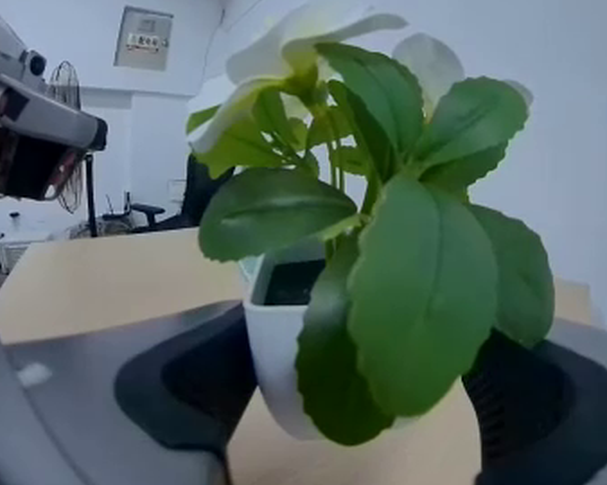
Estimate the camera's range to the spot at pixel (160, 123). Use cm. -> 217.8 cm
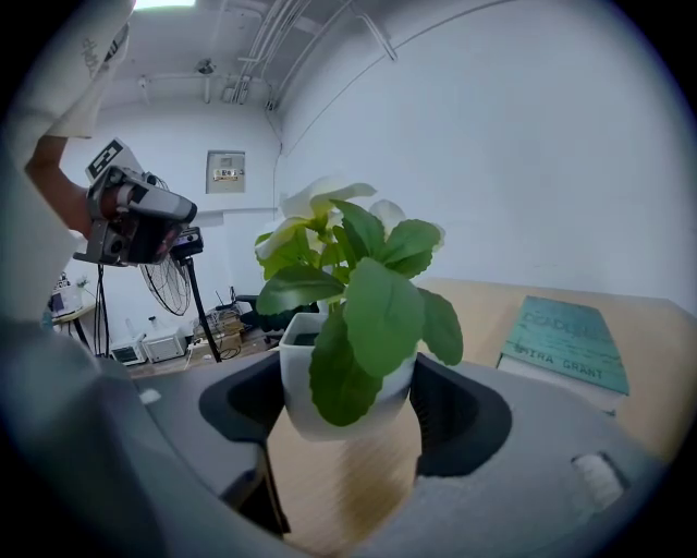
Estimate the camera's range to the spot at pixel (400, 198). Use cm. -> 74.8 cm
